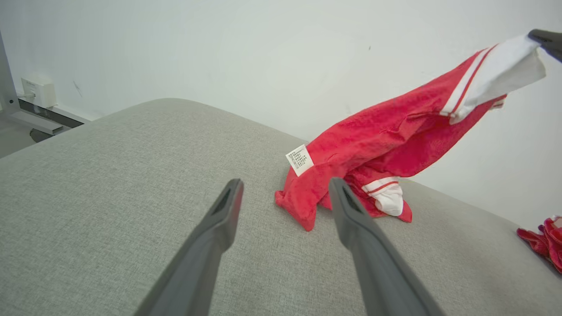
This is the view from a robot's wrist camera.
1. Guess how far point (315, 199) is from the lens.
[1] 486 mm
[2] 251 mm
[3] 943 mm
[2]
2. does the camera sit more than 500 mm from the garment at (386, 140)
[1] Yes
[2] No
[2]
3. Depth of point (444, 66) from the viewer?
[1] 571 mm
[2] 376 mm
[1]
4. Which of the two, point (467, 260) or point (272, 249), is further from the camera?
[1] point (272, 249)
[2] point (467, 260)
[2]
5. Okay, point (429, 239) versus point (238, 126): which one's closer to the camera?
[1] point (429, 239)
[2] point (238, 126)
[1]
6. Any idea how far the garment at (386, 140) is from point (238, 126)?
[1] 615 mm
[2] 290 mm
[2]
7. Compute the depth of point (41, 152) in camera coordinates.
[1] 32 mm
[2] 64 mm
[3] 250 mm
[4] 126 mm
[3]
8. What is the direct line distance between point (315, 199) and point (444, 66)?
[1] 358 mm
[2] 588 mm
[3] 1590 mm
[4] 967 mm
[2]
